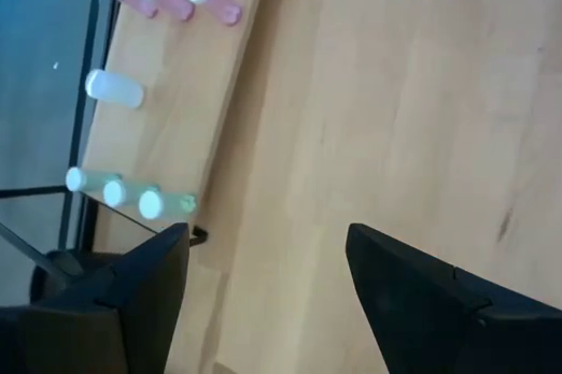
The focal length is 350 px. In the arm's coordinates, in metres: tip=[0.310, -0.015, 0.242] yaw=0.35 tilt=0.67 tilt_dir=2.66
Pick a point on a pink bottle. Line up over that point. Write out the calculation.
Pink bottle: at (224, 6)
Spot straight below the gripper: (372, 233)
Gap right in the image ≈ -0.117 m
Gap up in the image ≈ 0.224 m
Image right, in the arm's axes = (cos(yaw), sin(yaw)) = (cos(0.35), sin(0.35)) = (0.939, 0.343)
Image up, in the arm's axes = (-sin(yaw), cos(yaw)) = (-0.343, 0.939)
Move = gap right × image right + gap up × image up = -0.117 × (0.939, 0.343) + 0.224 × (-0.343, 0.939) = (-0.187, 0.170) m
Goal = tip + move = (0.310, -0.015) + (-0.187, 0.170) = (0.123, 0.155) m
Length of the move = √((-0.187)² + 0.170²) = 0.253 m
Lined up to begin with (within 0.02 m)? 0.253 ≥ 0.02, so no
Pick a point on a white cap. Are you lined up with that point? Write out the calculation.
White cap: at (152, 202)
Spot straight below the gripper: (372, 233)
Gap right in the image ≈ -0.180 m
Gap up in the image ≈ 0.029 m
Image right, in the arm's axes = (cos(yaw), sin(yaw)) = (cos(0.35), sin(0.35)) = (0.939, 0.343)
Image up, in the arm's axes = (-sin(yaw), cos(yaw)) = (-0.343, 0.939)
Move = gap right × image right + gap up × image up = -0.180 × (0.939, 0.343) + 0.029 × (-0.343, 0.939) = (-0.179, -0.035) m
Goal = tip + move = (0.310, -0.015) + (-0.179, -0.035) = (0.131, -0.050) m
Length of the move = √((-0.179)² + (-0.035)²) = 0.182 m
Lined up (within 0.02 m)? 0.182 ≥ 0.02, so no
